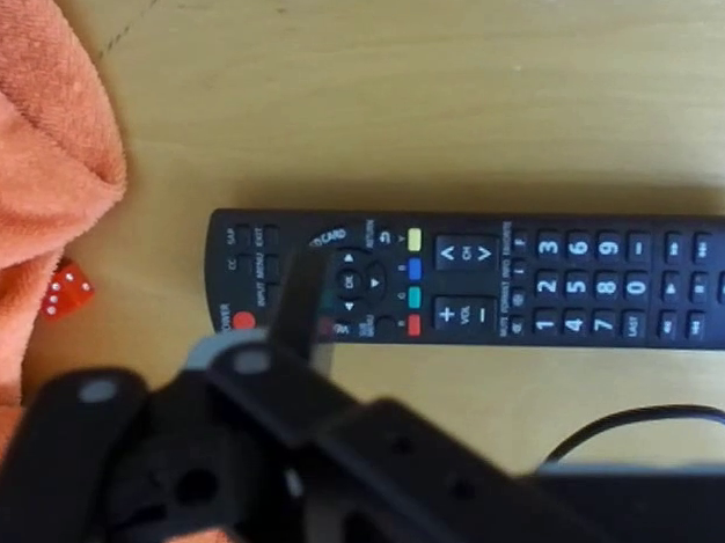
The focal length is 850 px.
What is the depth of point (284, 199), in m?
0.33
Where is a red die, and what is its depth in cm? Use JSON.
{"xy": [70, 290], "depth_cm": 33.0}
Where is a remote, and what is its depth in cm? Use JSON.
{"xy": [507, 280], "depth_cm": 30.4}
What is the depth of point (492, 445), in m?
0.35
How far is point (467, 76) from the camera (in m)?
0.31
